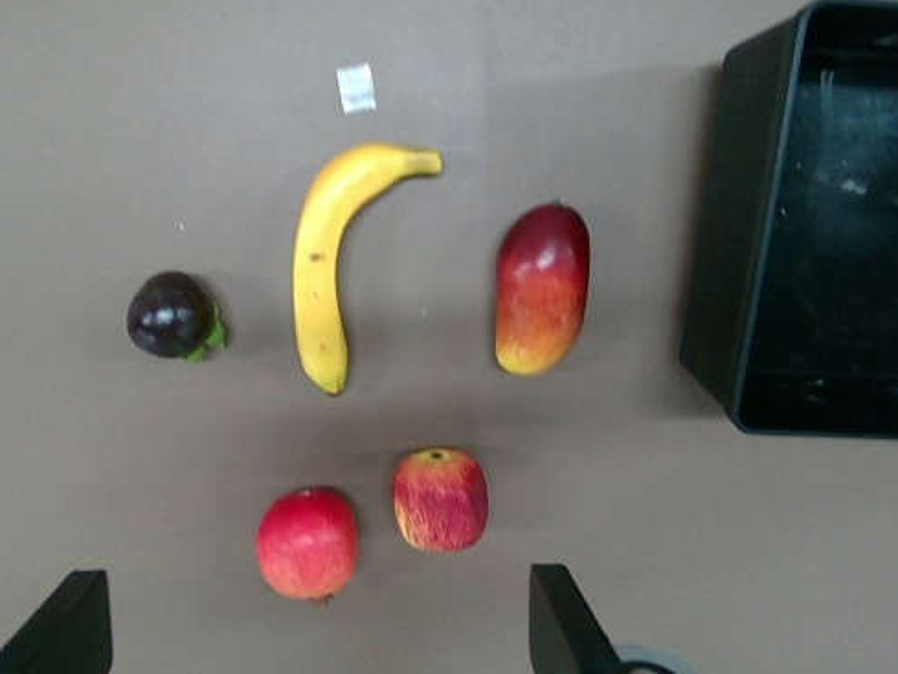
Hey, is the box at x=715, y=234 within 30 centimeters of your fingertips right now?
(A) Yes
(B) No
(B) No
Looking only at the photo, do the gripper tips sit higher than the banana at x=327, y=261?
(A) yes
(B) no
(B) no
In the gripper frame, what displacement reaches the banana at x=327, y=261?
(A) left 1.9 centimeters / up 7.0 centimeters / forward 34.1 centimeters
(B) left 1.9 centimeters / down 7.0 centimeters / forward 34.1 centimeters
(A) left 1.9 centimeters / up 7.0 centimeters / forward 34.1 centimeters
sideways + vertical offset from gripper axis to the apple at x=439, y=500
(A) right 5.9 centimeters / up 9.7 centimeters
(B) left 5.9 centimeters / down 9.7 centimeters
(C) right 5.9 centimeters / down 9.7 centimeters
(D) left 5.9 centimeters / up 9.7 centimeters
(C) right 5.9 centimeters / down 9.7 centimeters
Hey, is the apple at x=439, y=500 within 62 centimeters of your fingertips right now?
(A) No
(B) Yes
(B) Yes
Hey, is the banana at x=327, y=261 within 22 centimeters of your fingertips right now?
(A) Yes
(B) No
(B) No
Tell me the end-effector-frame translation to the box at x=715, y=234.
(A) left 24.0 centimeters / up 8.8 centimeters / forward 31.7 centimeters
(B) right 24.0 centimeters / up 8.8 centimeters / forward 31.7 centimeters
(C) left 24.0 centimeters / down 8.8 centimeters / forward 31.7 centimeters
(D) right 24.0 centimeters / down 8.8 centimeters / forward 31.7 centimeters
(B) right 24.0 centimeters / up 8.8 centimeters / forward 31.7 centimeters
